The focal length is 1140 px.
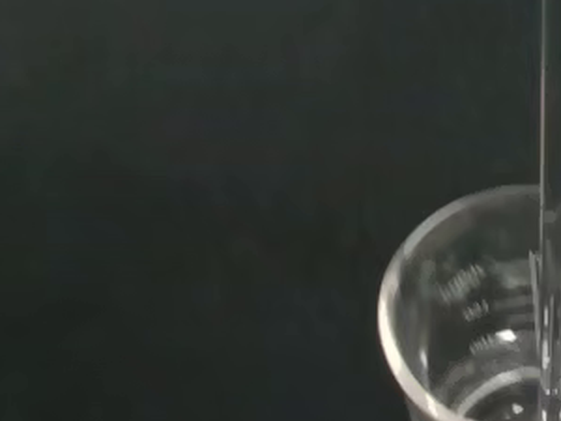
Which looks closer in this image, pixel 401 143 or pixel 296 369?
pixel 296 369

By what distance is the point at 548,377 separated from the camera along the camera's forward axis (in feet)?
1.049

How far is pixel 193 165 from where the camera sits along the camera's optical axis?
0.426 metres

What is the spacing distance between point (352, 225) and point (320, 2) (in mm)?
117

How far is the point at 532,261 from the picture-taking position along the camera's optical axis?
11.30 inches

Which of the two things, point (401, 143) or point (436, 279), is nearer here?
point (436, 279)

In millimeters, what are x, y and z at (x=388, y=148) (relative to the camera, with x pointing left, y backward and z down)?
(-39, -412, -23)

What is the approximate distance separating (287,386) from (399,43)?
6.09 inches

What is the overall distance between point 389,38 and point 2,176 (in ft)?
0.508

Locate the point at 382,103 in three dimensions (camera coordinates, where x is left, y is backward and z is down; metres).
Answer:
(-0.038, -0.427, -0.040)

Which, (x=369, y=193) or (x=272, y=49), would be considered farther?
(x=272, y=49)

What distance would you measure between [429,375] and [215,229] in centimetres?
13.9

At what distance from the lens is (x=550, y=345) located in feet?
1.022

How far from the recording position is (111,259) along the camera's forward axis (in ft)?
1.330

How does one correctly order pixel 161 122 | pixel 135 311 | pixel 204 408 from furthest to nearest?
pixel 161 122, pixel 135 311, pixel 204 408

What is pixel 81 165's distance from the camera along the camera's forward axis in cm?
43.7

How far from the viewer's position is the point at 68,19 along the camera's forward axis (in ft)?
1.610

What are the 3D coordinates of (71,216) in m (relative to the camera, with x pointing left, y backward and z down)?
(0.074, -0.422, 0.002)

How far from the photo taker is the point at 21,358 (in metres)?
0.387

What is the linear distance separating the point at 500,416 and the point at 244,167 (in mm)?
143

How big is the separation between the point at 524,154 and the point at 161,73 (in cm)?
14.9

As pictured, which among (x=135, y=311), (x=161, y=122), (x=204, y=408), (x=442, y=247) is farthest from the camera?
(x=161, y=122)

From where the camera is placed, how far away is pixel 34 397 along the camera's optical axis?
1.232 feet
